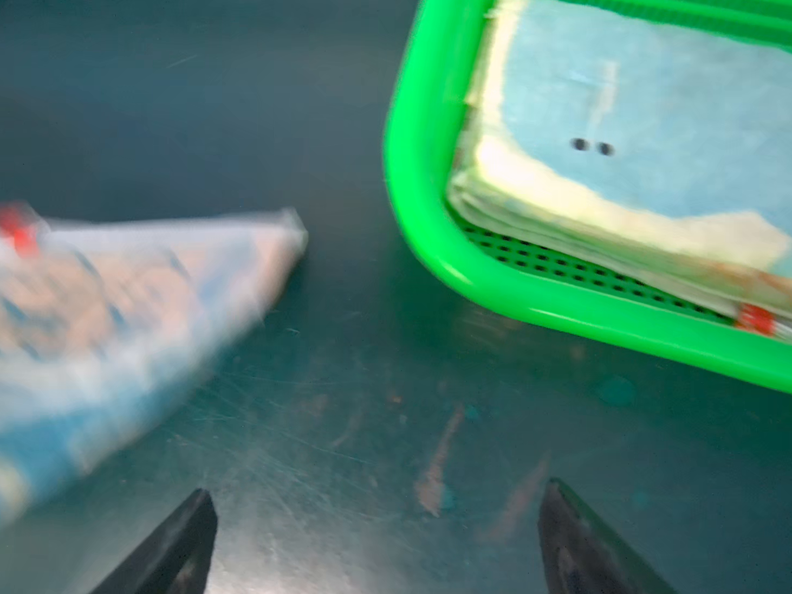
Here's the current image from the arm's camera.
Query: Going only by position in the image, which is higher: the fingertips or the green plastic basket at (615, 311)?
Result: the green plastic basket at (615, 311)
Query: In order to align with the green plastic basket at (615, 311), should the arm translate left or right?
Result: right
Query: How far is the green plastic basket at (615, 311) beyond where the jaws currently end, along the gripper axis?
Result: 2.2 in
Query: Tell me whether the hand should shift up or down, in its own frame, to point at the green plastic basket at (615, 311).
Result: up
